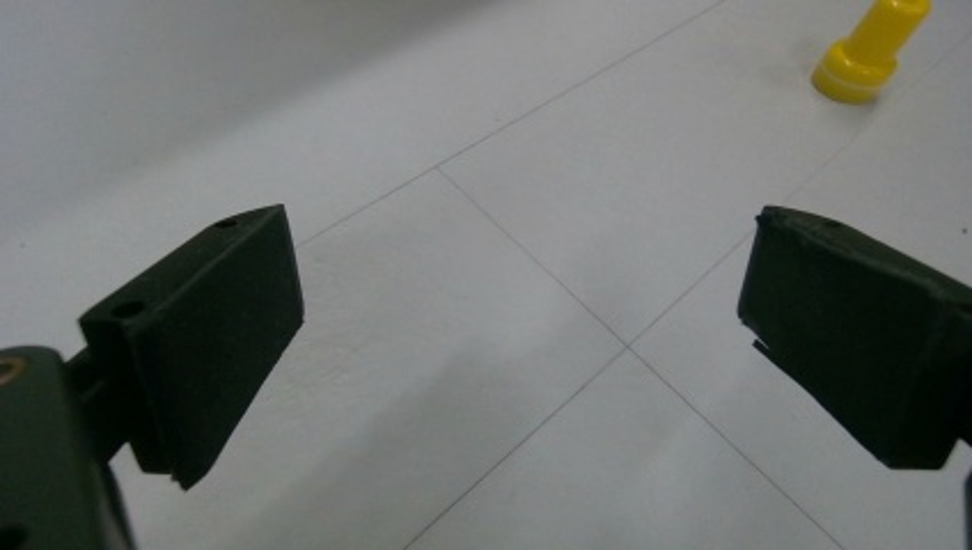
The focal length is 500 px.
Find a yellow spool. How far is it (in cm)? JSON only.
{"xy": [858, 63], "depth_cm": 19.6}
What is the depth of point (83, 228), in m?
0.162
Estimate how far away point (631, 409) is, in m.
0.136
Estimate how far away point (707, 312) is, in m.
0.153
